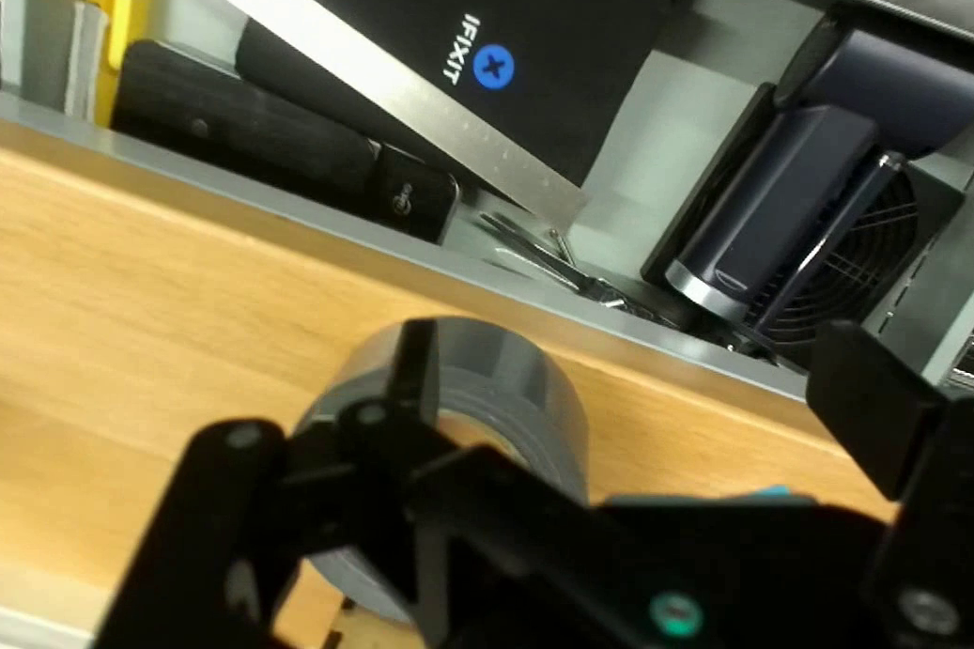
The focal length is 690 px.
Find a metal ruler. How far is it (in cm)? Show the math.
Location: (406, 84)
Edges: (377, 105), (405, 65)
Size in the image = sqrt((405 - 377)^2 + (105 - 65)^2) = 49 px
Actual size ≈ 2.6 cm
Depth = focal length * actual size / size in the image = 690 * 2.6 / 49 = 36.6 cm
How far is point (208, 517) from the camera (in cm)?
8.8
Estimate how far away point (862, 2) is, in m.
0.315
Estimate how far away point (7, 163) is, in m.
0.286
